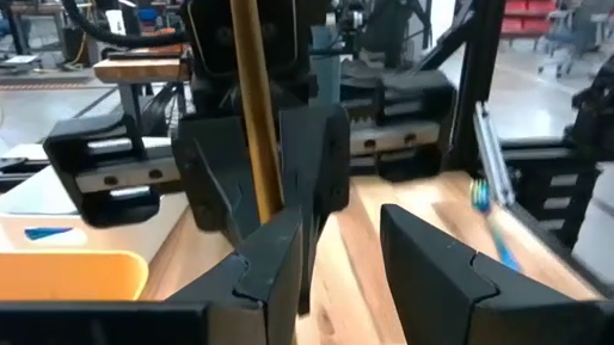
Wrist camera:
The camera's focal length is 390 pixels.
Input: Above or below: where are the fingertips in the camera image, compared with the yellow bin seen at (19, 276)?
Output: In the camera image, the fingertips are above the yellow bin seen at (19, 276).
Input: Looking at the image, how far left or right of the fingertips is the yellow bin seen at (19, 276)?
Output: Roughly 24.0 centimetres to the left.
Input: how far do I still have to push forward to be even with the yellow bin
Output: Roughly 15.3 centimetres ahead of the tips.
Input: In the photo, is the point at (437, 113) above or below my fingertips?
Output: The point at (437, 113) appears above the fingertips in the photo.
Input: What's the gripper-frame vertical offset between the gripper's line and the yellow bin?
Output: 13.7 centimetres down in the wrist view.
